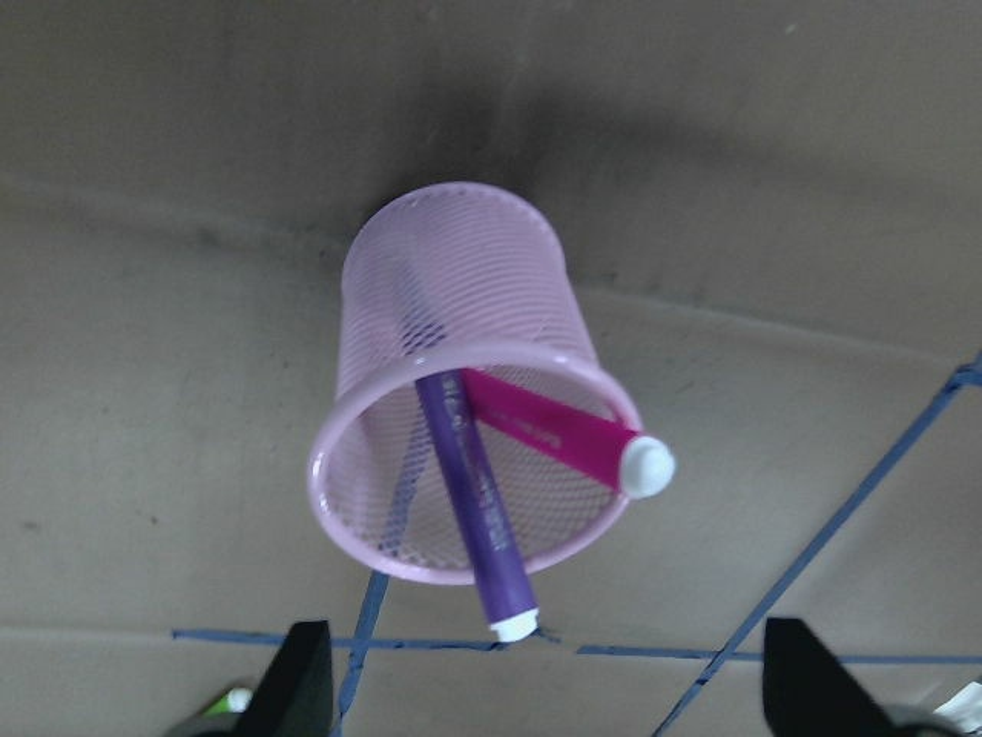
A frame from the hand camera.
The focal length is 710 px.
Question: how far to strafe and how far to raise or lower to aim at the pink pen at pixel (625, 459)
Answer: 0.018 metres to the right, 0.037 metres up

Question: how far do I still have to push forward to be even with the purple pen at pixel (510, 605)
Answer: 0.029 metres

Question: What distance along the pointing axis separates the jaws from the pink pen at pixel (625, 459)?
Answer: 0.007 metres

